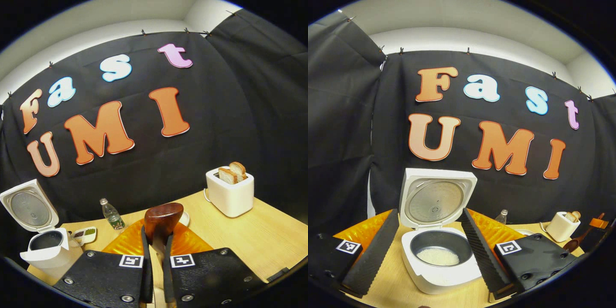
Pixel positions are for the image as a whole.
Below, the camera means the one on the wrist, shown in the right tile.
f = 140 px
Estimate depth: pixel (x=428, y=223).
From the viewpoint of this photo, pixel (x=428, y=223) is 17.2 in away.
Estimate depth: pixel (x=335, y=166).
From the viewpoint of this photo, pixel (x=335, y=166) is 18.3 in away.
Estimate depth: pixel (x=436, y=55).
From the viewpoint of this photo, pixel (x=436, y=55) is 29.5 in away.
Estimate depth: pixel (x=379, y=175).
From the viewpoint of this photo, pixel (x=379, y=175) is 32.5 in away.
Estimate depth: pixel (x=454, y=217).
From the viewpoint of this photo, pixel (x=454, y=217) is 19.2 in away.
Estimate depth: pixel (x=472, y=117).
From the viewpoint of this photo, pixel (x=472, y=117) is 30.3 in away.
